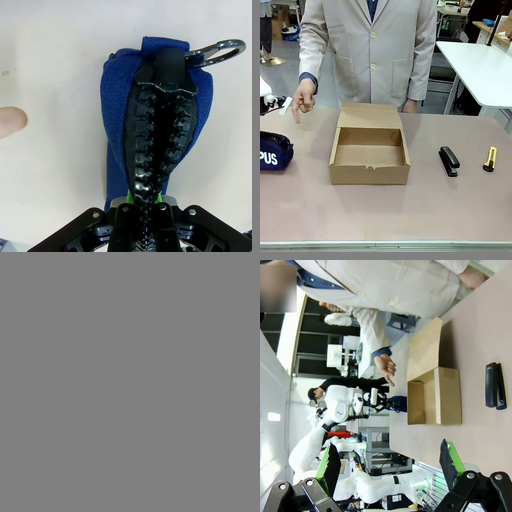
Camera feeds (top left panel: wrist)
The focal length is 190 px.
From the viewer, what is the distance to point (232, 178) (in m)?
0.241

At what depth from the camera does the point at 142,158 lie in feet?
0.307

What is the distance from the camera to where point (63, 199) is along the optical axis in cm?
24.1

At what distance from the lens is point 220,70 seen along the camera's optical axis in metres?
0.180

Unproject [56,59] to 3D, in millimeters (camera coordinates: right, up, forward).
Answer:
(-68, 65, 171)

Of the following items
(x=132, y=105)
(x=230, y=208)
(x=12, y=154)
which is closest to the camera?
(x=132, y=105)

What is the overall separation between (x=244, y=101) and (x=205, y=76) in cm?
12.6

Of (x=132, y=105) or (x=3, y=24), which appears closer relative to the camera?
(x=132, y=105)

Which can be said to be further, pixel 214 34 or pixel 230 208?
pixel 230 208

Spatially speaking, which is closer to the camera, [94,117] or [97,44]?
[97,44]

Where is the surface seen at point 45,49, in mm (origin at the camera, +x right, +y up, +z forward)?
(-79, 76, 166)

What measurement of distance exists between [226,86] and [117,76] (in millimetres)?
147

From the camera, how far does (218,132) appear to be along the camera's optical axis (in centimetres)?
20.9

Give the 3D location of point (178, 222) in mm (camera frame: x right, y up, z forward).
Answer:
(29, -54, 94)

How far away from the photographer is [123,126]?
9.8cm

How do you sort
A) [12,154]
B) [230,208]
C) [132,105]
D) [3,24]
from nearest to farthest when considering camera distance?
[132,105], [3,24], [12,154], [230,208]

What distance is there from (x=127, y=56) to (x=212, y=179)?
0.209 metres

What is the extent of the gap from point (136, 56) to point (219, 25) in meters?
0.121

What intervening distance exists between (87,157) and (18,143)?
88 mm

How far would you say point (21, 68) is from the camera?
0.171 metres

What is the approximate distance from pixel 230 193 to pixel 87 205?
216 millimetres

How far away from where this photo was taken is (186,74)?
0.330 ft

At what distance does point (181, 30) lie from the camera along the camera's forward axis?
0.164 m
